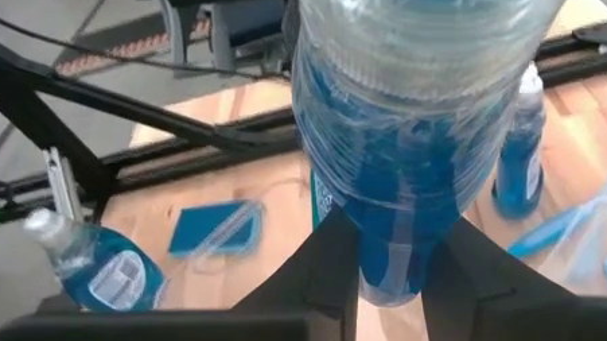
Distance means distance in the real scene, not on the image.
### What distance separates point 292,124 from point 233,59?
About 95.3 cm

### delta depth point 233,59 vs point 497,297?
About 143.8 cm

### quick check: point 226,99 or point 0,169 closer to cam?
Point 226,99

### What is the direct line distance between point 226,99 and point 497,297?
About 69.8 cm

